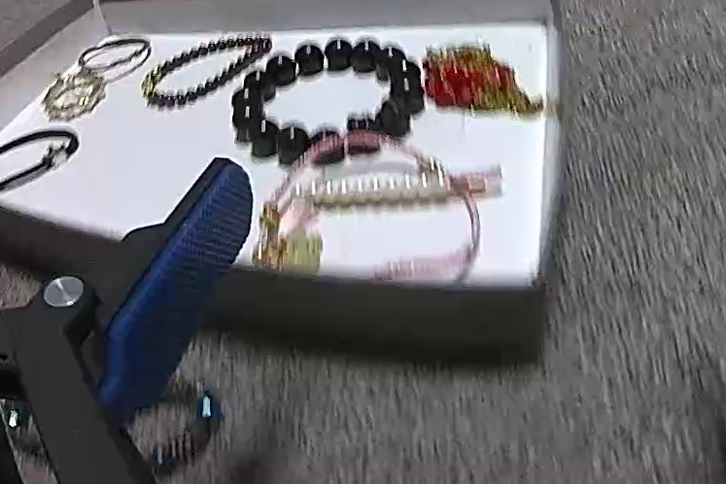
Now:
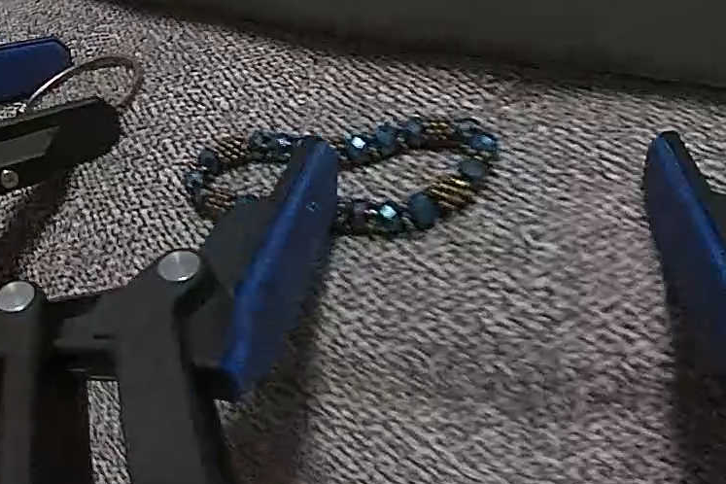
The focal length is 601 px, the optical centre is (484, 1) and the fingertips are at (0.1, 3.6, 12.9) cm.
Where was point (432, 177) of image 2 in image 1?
[170, 431]
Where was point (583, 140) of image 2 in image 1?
[290, 409]
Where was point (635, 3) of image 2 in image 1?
[338, 303]
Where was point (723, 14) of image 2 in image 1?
[411, 309]
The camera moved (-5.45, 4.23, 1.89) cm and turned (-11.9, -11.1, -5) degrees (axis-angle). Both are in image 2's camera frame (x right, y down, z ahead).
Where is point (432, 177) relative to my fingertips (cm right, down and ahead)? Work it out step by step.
Same point in image 1: (170, 431)
Lens distortion: too large to triangulate
Depth ≈ 13.0 cm
Right of the camera = (x − centre x) × depth / focal length = (432 − 484) × 13.0 / 601 = -1.1 cm
Down from the camera = (y − centre y) × depth / focal length = (177 − 1) × 13.0 / 601 = 3.8 cm
Offset = (right, down, depth) − fingertips = (-1.1, 3.8, 13.0) − (0.1, 3.6, 12.9) = (-1.2, 0.2, 0.1) cm
If I closed now, would that point be between the fingertips? yes
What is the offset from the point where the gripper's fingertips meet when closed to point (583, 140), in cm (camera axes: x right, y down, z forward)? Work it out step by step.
Same point in image 1: (290, 409)
Lens distortion: too large to triangulate
Depth ≈ 13.3 cm
Right of the camera ≈ 2.3 cm
Down from the camera ≈ 3.2 cm
Offset = (right, down, depth) − fingertips = (2.3, 3.2, 13.3) − (0.1, 3.6, 12.9) = (2.2, -0.4, 0.4) cm
If I closed now, would that point be between the fingertips? maybe
